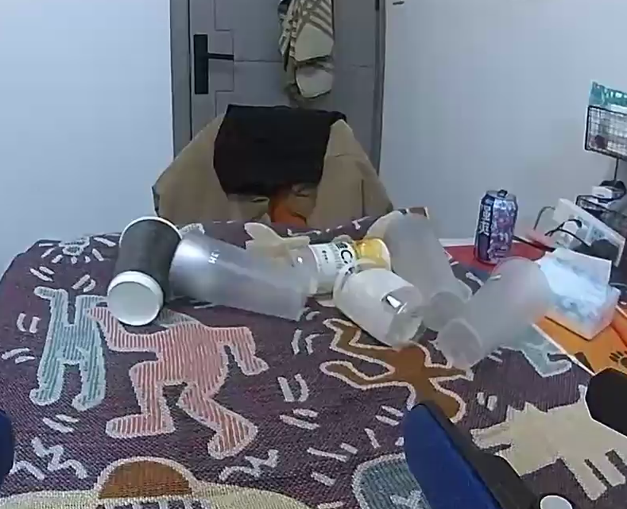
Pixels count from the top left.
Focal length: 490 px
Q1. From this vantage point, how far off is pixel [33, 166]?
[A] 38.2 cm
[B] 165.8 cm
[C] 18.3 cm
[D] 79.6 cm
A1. B

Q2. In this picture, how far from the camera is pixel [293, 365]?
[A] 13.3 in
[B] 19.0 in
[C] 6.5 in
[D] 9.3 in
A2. B

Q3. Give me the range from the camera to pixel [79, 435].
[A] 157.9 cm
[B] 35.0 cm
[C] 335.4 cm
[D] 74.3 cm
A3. B

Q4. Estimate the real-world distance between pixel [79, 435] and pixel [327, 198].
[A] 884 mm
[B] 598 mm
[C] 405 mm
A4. A

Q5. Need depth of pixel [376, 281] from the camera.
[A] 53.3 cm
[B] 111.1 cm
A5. A

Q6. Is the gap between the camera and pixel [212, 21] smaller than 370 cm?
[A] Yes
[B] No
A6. A

